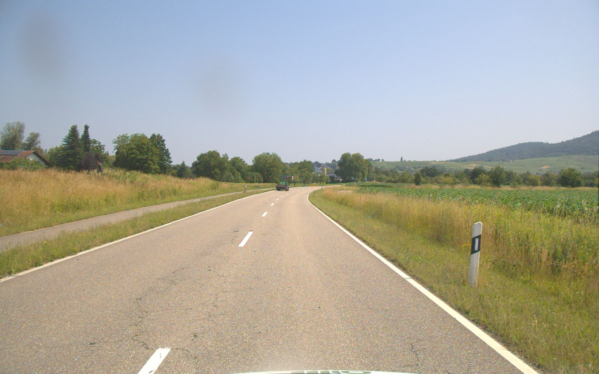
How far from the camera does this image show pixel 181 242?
42.7 feet

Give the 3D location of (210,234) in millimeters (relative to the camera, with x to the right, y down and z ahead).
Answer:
(-2847, 1448, 15205)

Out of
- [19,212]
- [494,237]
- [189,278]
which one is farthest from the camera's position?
[19,212]

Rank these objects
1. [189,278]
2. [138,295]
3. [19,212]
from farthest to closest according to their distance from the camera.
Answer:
[19,212] > [189,278] > [138,295]

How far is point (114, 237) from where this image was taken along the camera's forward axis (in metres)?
13.0

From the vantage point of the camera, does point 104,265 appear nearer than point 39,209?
Yes

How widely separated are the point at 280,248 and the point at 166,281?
4578mm

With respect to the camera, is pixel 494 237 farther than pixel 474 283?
Yes

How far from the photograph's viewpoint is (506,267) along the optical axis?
31.2 ft

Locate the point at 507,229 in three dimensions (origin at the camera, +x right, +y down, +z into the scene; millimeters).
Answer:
(4588, 984, 11357)

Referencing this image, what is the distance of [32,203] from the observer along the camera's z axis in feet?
68.5

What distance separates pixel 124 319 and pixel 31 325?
945 millimetres

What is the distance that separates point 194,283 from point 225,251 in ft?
11.9

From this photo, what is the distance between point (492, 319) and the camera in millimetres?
5685

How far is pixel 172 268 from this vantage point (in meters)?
9.02

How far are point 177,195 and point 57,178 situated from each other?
17.9m

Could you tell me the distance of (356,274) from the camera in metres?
8.79

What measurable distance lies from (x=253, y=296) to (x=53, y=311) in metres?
2.47

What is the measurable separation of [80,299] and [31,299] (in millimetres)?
577

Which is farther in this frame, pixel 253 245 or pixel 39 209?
pixel 39 209

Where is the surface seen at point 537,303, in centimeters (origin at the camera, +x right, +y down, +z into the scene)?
(296, 145, 640)

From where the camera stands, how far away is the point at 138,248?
38.0 ft

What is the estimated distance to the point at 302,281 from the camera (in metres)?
8.01
